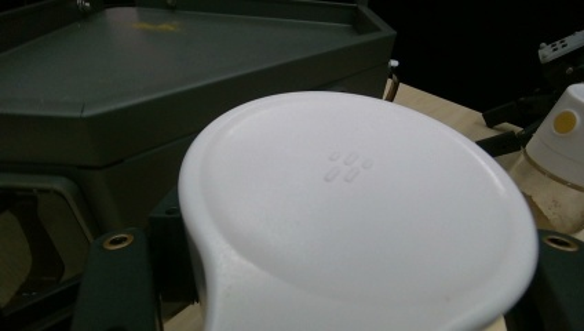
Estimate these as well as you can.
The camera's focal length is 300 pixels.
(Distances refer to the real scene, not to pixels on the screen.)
[INFO] Euclidean distance point (x=105, y=266) to point (x=245, y=258): 3.2 centimeters.
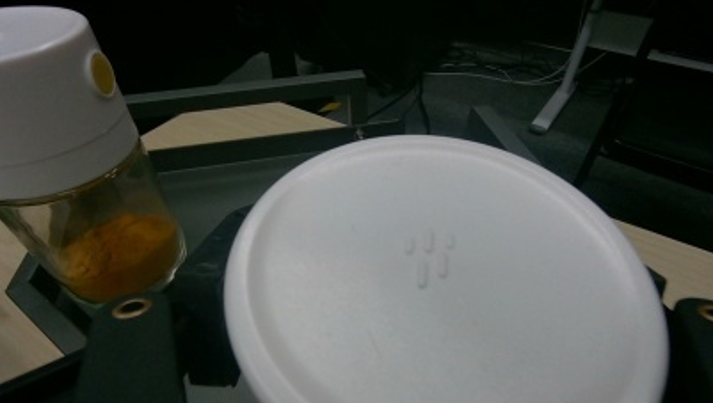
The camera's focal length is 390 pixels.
[INFO] Euclidean distance point (x=543, y=144) to point (x=608, y=31): 67.3 centimeters.
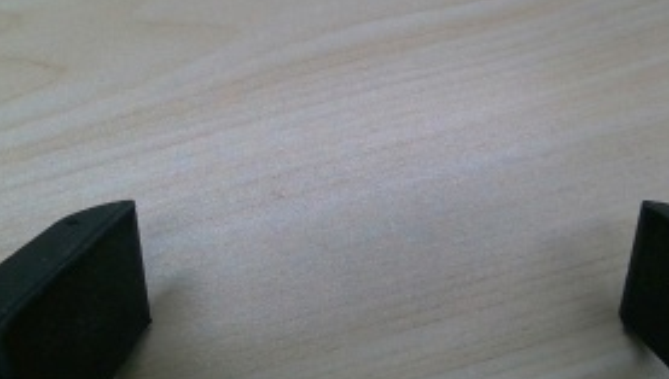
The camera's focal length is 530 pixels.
[INFO] Euclidean distance point (x=274, y=232) to point (x=662, y=68): 13.7 centimeters.
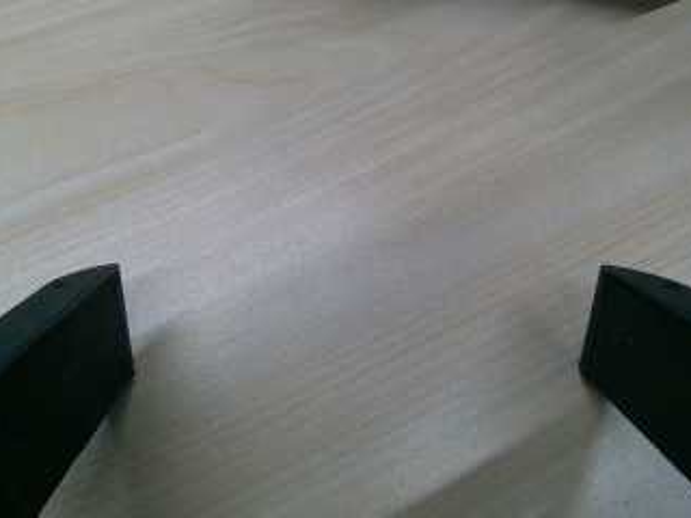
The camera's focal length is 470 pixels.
[INFO] Euclidean distance point (x=305, y=471) to point (x=1, y=389): 7.8 centimeters.
